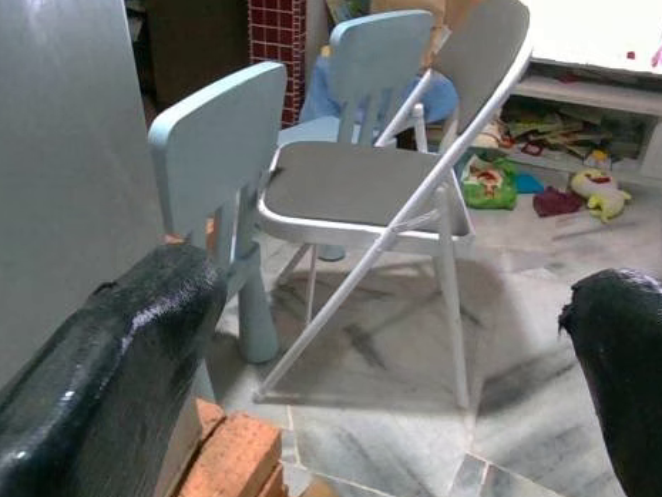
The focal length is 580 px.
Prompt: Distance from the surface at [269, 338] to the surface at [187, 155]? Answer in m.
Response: 0.551 m

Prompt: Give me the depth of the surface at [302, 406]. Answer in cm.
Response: 112.2 cm

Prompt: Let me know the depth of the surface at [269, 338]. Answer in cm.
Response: 120.1 cm

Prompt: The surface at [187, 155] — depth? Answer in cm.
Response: 74.7 cm

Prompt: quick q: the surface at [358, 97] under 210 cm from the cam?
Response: yes

